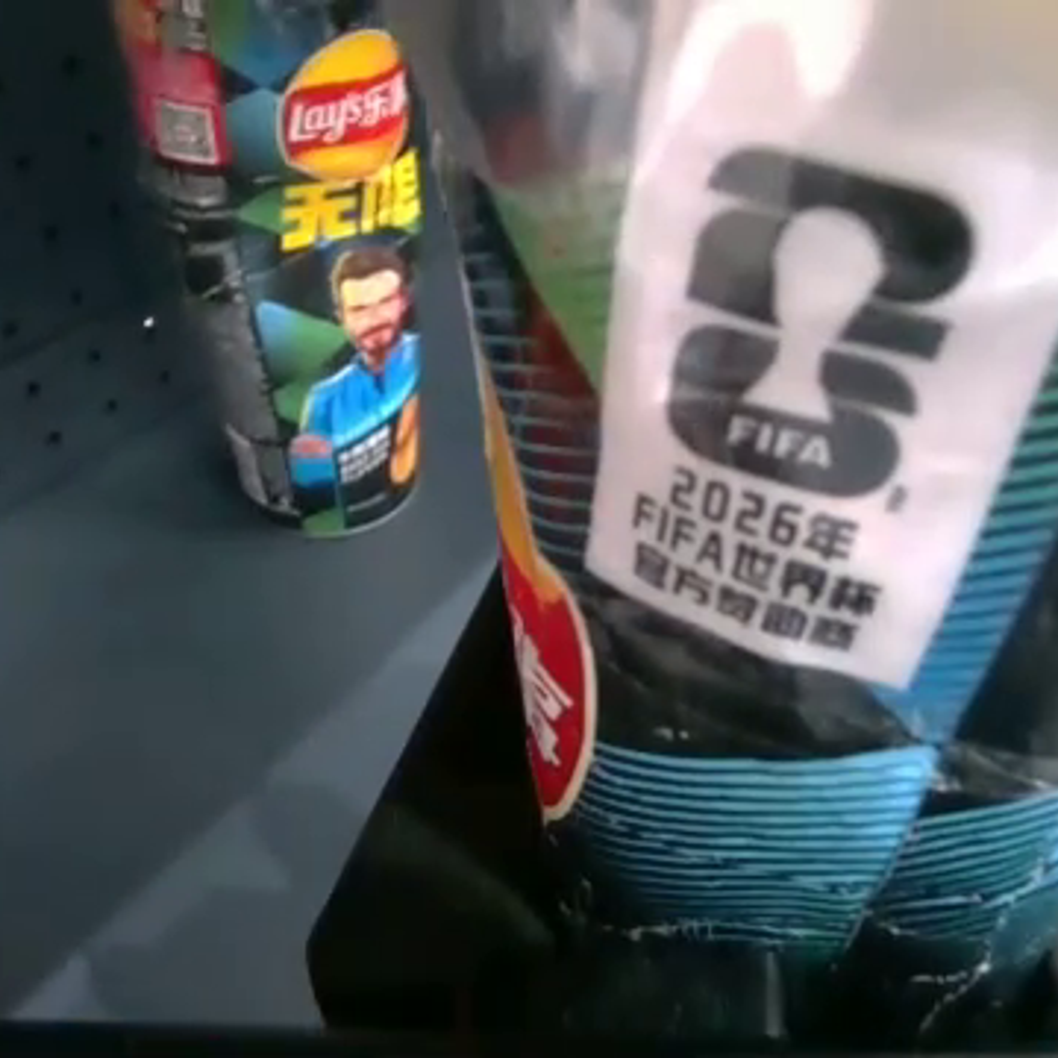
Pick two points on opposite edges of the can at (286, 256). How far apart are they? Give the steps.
Physical span ≈ 7.1 cm
Endpoints: (184, 276), (418, 232)
Span in the image = sqrt((418 - 184)^2 + (276 - 232)^2) = 238 px
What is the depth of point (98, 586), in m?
0.331
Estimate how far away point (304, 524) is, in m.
0.354
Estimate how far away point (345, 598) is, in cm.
34.8
